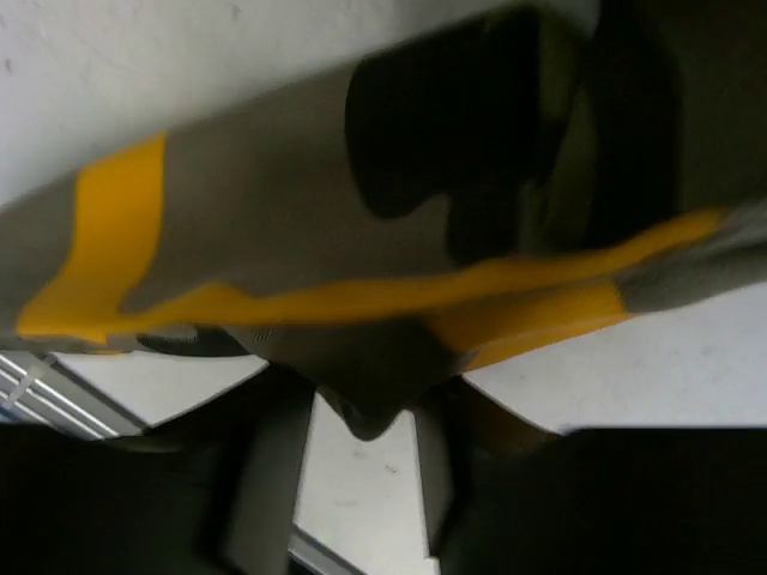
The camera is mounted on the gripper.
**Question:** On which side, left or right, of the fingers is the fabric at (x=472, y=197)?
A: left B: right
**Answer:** B

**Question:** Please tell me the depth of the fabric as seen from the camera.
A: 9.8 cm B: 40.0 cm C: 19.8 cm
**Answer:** A

